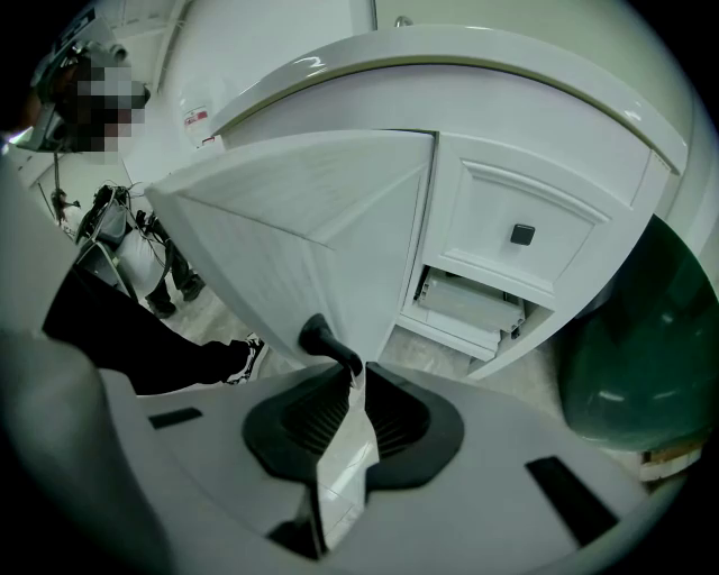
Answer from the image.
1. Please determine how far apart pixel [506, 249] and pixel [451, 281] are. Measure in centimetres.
15 cm
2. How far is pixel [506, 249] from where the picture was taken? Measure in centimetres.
21 cm
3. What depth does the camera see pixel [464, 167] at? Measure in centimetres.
18 cm
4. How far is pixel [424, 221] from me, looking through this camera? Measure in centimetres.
27 cm
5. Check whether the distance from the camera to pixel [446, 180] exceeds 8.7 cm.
Yes
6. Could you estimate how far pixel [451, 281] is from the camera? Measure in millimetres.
354 mm
